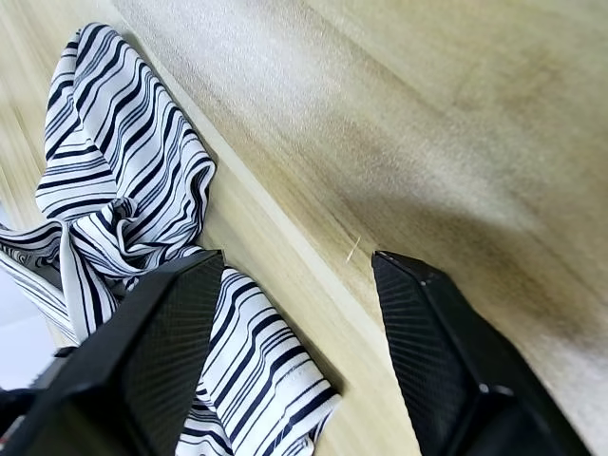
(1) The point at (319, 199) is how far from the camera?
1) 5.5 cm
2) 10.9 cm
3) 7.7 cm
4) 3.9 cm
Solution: 2
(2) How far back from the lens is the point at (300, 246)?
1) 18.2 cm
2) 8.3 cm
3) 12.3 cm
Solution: 3
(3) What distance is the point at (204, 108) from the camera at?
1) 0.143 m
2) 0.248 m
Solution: 1
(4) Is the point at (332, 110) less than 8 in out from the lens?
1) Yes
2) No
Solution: 1
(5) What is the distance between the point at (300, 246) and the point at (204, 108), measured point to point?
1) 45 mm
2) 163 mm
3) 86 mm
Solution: 3
